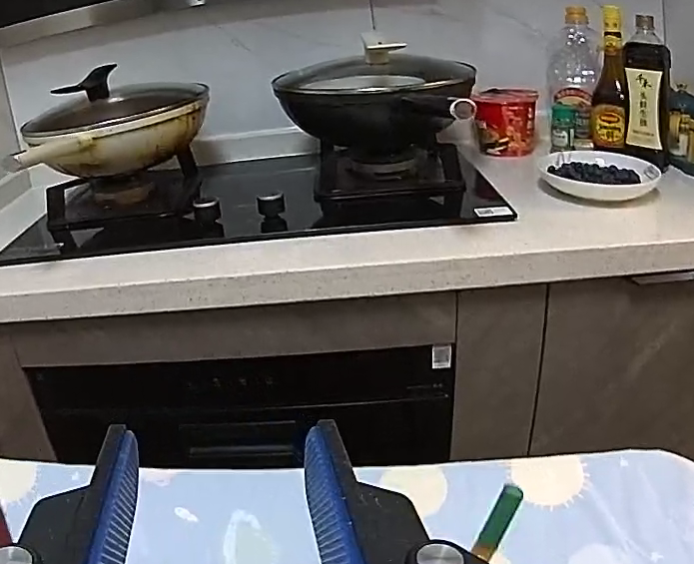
The spot at pixel (236,453) is at a depth of 84.5 centimeters.
The spot at pixel (56,443) is at a depth of 84.2 centimeters.
The spot at pixel (397,250) is at a depth of 75.1 centimeters.
The spot at pixel (270,368) is at a depth of 78.9 centimeters.
